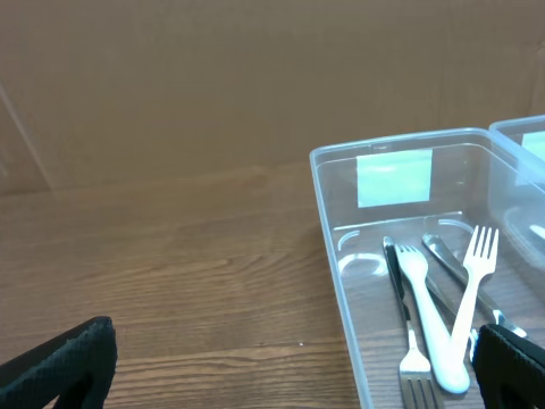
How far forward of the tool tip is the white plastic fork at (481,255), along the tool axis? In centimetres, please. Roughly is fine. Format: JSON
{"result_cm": 23}

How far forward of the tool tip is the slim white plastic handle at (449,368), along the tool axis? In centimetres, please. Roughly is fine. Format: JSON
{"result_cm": 11}

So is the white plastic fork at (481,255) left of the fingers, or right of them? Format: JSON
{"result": "right"}

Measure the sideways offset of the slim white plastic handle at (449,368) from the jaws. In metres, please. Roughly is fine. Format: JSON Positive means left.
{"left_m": -0.11}

